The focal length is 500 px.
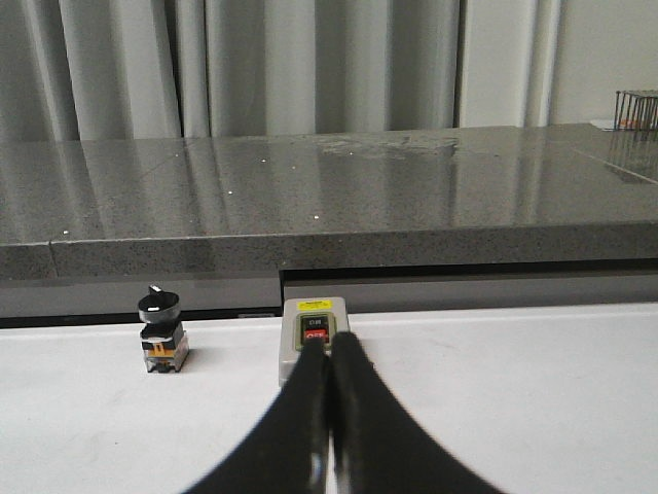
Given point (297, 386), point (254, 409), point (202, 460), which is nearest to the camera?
point (297, 386)

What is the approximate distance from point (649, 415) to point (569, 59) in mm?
880

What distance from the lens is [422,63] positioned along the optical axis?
109.5cm

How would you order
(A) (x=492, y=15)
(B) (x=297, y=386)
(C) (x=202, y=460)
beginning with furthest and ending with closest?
(A) (x=492, y=15) > (C) (x=202, y=460) > (B) (x=297, y=386)

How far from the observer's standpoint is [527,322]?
52.5 centimetres

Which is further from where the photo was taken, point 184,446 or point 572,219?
point 572,219

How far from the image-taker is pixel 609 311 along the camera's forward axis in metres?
0.543

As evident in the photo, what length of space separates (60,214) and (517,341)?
0.524 metres

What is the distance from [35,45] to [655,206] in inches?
43.96

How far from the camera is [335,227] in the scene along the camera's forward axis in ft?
1.738

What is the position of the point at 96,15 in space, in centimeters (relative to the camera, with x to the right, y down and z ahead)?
(-45.8, -43.7, 102.0)

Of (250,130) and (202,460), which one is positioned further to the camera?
(250,130)

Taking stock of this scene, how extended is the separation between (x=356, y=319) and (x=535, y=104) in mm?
792

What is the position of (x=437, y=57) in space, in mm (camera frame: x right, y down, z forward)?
(237, -378, 1082)

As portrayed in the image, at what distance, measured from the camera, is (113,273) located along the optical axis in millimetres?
521

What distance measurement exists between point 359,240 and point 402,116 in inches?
26.77

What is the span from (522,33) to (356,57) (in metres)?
0.344

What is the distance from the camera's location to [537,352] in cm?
47.3

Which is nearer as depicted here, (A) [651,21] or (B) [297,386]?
(B) [297,386]

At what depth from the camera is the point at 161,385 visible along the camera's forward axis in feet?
1.443

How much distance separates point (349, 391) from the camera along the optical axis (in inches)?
3.42

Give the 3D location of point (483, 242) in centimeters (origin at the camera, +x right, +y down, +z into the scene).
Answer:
(16.0, 0.7, 51.5)

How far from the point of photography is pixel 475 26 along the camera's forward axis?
104.8 cm
